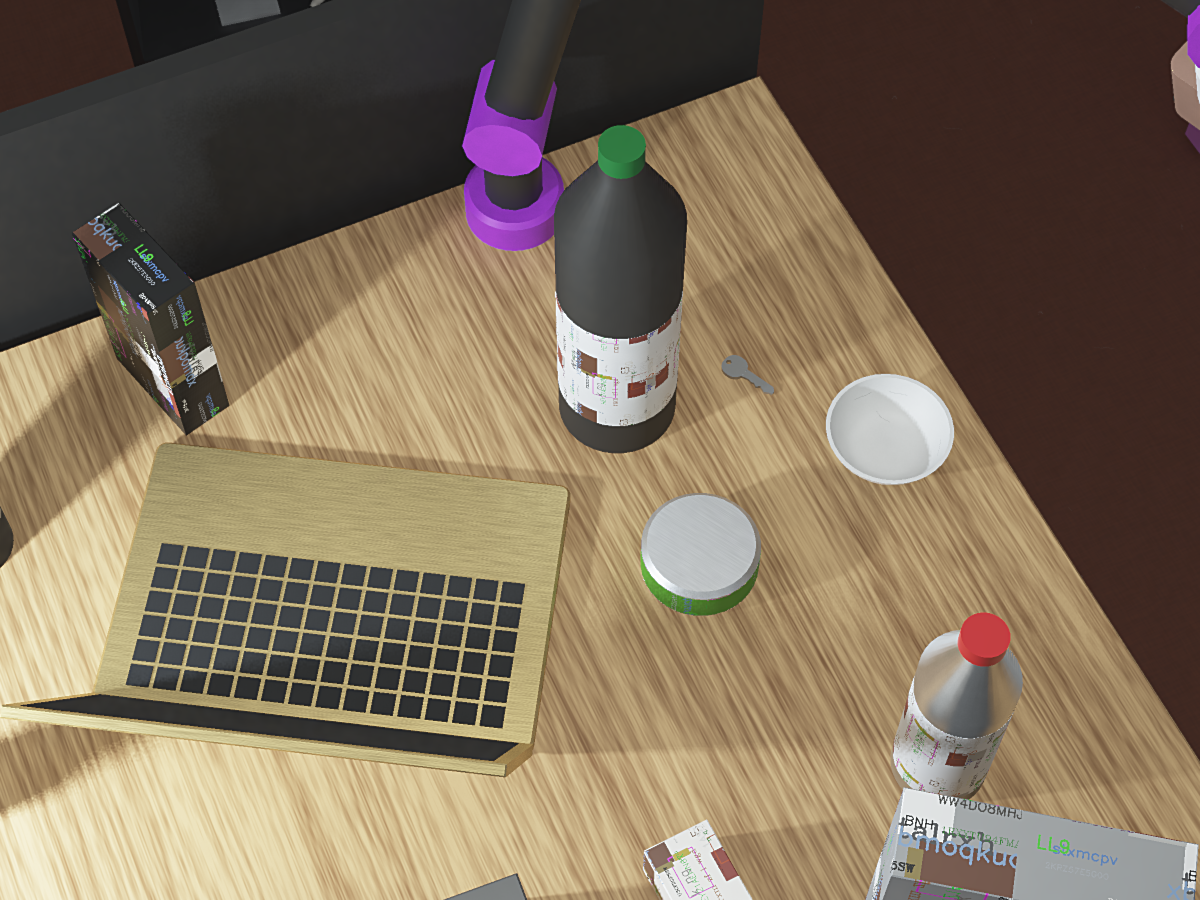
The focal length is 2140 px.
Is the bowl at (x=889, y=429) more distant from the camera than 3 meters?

no

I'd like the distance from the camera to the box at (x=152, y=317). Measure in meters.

1.46 meters

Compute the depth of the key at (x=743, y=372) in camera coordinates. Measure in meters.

1.62 meters

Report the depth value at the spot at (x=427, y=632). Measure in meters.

1.50 meters

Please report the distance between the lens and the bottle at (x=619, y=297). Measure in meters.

1.41 meters

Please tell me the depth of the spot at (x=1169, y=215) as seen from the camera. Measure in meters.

2.81 meters

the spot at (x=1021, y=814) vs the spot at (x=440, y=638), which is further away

the spot at (x=440, y=638)

